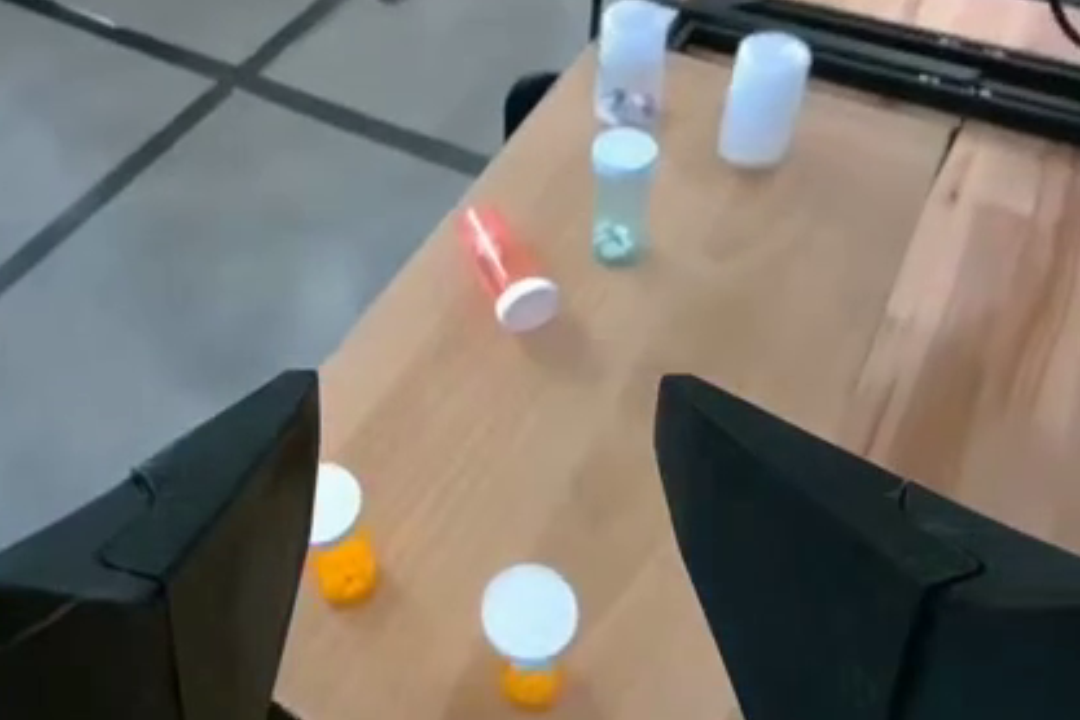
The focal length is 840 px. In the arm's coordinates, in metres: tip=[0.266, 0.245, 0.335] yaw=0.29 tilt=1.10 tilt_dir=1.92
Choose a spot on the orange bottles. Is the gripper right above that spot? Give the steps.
Orange bottles: pixel (529, 625)
Where the gripper would land: below the image
Error right in the image ≈ 0.001 m
Error up in the image ≈ 0.025 m
Image right, in the arm's axes = (cos(yaw), sin(yaw)) = (cos(0.29), sin(0.29)) = (0.958, 0.286)
Image up, in the arm's axes = (-sin(yaw), cos(yaw)) = (-0.286, 0.958)
Move = error right × image right + error up × image up = 0.001 × (0.958, 0.286) + 0.025 × (-0.286, 0.958) = (-0.006, 0.024) m
New position = tip + move = (0.266, 0.245) + (-0.006, 0.024) = (0.260, 0.269) m
Distance to move = √((-0.006)² + 0.024²) = 0.025 m
Lined up (within 0.02 m)? 0.025 ≥ 0.02, so no
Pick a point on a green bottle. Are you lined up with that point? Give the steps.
Green bottle: pixel (625, 198)
Where the gripper would land: below the image
Error right in the image ≈ 0.057 m
Error up in the image ≈ 0.209 m
Image right, in the arm's axes = (cos(yaw), sin(yaw)) = (cos(0.29), sin(0.29)) = (0.958, 0.286)
Image up, in the arm's axes = (-sin(yaw), cos(yaw)) = (-0.286, 0.958)
Move = error right × image right + error up × image up = 0.057 × (0.958, 0.286) + 0.209 × (-0.286, 0.958) = (-0.005, 0.217) m
New position = tip + move = (0.266, 0.245) + (-0.005, 0.217) = (0.261, 0.462) m
Distance to move = √((-0.005)² + 0.217²) = 0.217 m
Lined up (within 0.02 m)? 0.217 ≥ 0.02, so no
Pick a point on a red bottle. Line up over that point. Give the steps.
Red bottle: pixel (498, 273)
Where the gripper would land: below the image
Error right in the image ≈ 0.000 m
Error up in the image ≈ 0.202 m
Image right, in the arm's axes = (cos(yaw), sin(yaw)) = (cos(0.29), sin(0.29)) = (0.958, 0.286)
Image up, in the arm's axes = (-sin(yaw), cos(yaw)) = (-0.286, 0.958)
Move = error right × image right + error up × image up = 0.000 × (0.958, 0.286) + 0.202 × (-0.286, 0.958) = (-0.058, 0.194) m
New position = tip + move = (0.266, 0.245) + (-0.058, 0.194) = (0.208, 0.439) m
Distance to move = √((-0.058)² + 0.194²) = 0.202 m
Lined up already (within 0.02 m)? 0.202 ≥ 0.02, so no
